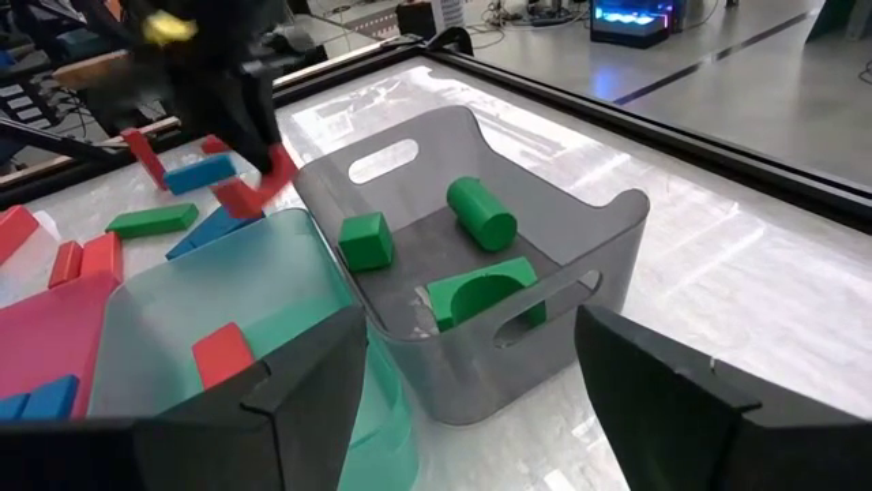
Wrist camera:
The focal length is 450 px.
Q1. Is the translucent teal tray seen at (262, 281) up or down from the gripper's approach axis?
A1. down

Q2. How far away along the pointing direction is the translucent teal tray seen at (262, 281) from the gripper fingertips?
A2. about 18cm

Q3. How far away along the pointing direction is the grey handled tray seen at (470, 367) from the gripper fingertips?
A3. about 6cm

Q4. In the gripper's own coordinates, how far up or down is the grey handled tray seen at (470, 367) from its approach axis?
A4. down by 6cm

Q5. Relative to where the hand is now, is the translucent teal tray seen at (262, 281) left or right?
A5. left

